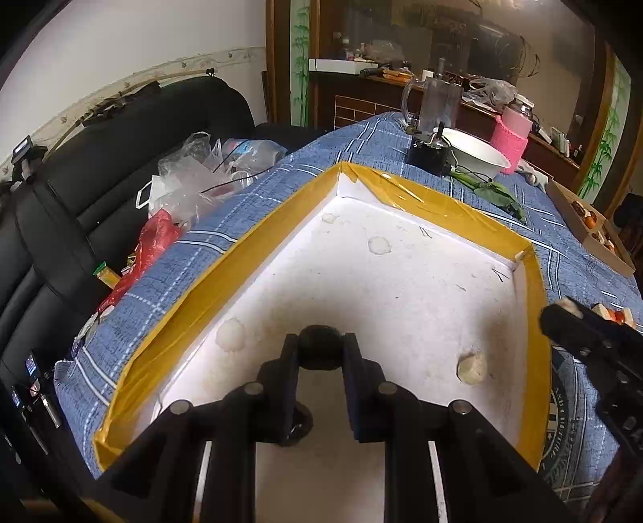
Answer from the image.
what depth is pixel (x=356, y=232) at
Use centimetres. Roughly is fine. Maybe 23 centimetres.
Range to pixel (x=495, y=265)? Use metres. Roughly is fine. 0.21 metres or so.
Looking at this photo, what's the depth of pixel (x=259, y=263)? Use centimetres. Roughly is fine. Depth: 18 centimetres.
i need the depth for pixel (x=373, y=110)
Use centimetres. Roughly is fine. The depth is 81 centimetres.
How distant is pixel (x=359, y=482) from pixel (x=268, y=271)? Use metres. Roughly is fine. Looks like 0.16 metres.
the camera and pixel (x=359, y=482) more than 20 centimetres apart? nope
